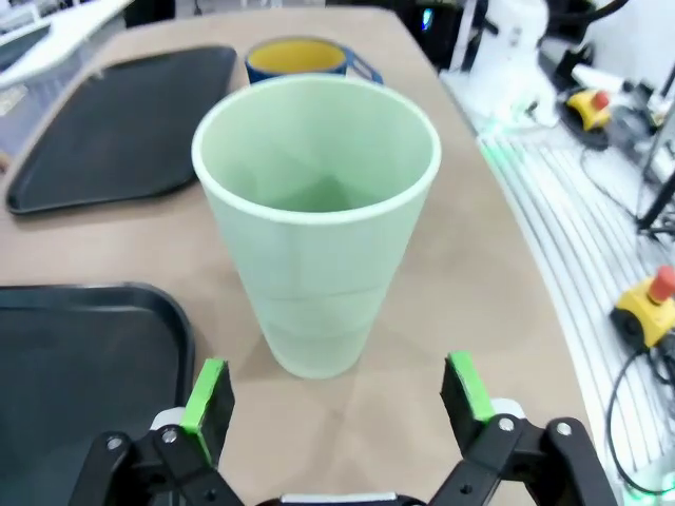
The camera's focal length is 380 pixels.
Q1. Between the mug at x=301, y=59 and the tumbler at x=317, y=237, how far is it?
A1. 23.2 cm

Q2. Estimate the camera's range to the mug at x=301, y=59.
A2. 27.8 cm

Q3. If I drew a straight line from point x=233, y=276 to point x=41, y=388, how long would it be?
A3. 17.5 cm

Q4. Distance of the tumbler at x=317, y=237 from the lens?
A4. 10.6 cm

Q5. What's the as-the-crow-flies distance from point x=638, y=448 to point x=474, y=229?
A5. 35.6 cm

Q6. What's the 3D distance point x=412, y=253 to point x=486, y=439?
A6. 22.1 cm

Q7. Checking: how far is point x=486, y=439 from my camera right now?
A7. 8.5 cm

